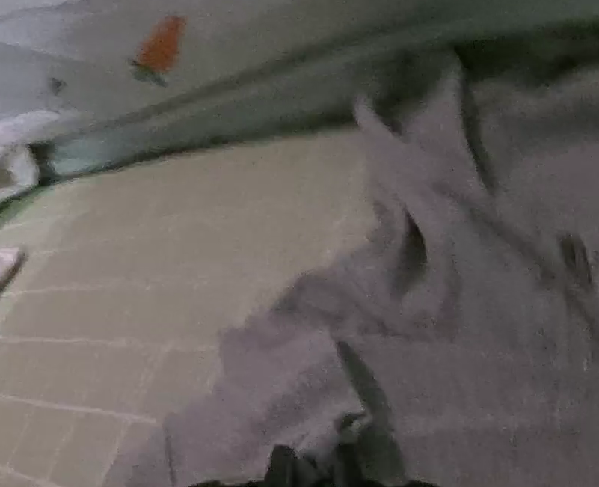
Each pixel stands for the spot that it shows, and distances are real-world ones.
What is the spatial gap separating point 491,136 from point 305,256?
0.128 m

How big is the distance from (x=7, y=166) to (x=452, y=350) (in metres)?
0.493

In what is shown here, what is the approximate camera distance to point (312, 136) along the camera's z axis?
427 mm

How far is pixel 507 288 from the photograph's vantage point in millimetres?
228

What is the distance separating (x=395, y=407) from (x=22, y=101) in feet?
1.442

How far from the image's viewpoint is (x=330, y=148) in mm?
403

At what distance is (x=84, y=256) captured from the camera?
1.404 ft

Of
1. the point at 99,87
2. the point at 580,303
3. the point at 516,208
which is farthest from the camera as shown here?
the point at 99,87

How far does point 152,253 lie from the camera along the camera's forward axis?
15.32 inches

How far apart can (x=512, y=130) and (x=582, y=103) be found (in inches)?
1.83

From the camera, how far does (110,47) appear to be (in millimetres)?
385

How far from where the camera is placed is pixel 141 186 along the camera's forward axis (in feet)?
1.576

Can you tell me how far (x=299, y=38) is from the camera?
0.345m

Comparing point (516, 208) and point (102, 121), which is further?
point (102, 121)

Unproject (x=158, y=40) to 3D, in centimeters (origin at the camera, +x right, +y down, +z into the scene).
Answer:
(-9.8, -14.5, 36.8)

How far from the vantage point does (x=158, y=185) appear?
46.7 centimetres

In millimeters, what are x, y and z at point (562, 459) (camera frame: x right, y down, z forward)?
(91, 72, 166)

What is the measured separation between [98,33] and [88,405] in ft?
0.866

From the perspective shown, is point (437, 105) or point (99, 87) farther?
point (99, 87)

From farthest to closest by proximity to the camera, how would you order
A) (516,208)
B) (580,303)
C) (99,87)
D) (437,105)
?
(99,87) → (437,105) → (516,208) → (580,303)

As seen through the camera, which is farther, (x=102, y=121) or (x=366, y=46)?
(x=102, y=121)

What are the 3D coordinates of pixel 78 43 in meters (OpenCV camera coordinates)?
(-0.169, -0.159, 0.389)

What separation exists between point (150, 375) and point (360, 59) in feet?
0.771
